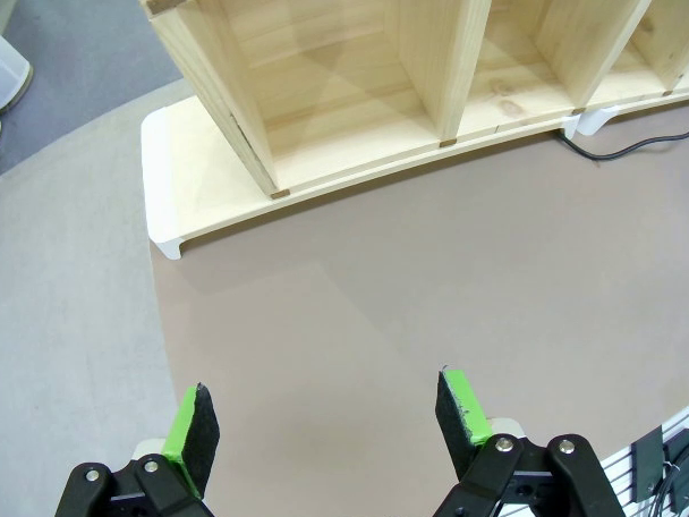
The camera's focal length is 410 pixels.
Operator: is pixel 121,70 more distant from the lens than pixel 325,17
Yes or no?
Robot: yes
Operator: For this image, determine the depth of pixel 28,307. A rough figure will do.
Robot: 0.75 m
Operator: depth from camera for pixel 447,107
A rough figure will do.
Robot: 0.37 m
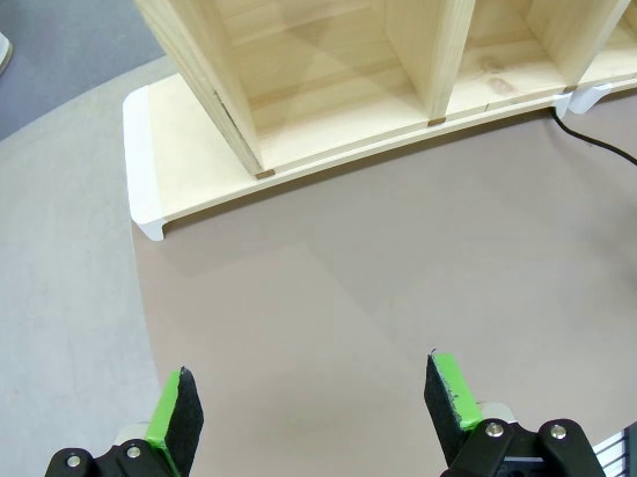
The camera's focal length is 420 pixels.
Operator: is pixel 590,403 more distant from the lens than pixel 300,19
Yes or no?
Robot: no
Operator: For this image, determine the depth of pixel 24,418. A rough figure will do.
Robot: 0.84 m
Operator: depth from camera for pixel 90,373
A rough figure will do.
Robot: 0.85 m
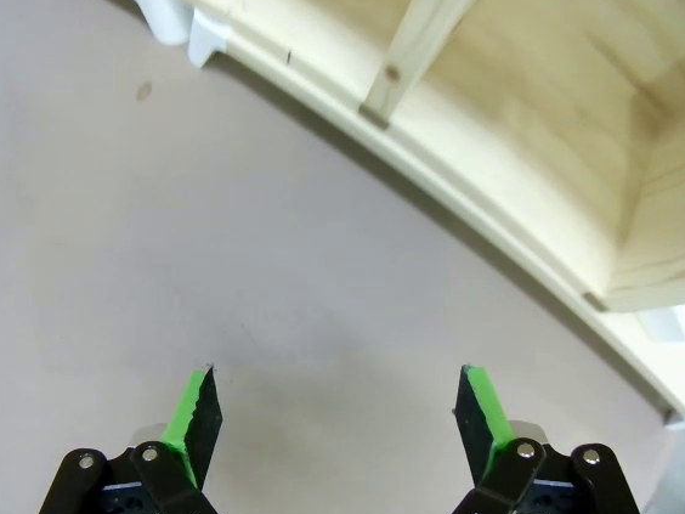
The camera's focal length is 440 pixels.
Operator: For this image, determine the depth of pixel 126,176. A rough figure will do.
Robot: 0.28 m
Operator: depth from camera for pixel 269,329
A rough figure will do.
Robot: 0.28 m
